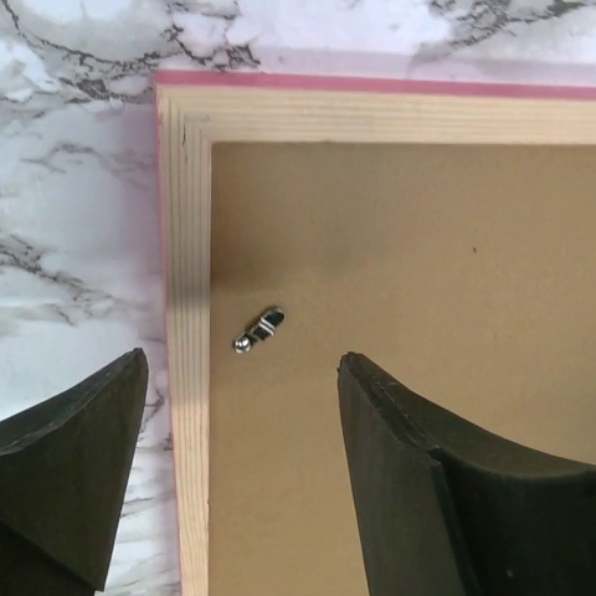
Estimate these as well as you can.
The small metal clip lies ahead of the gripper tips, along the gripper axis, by 3.2 cm.
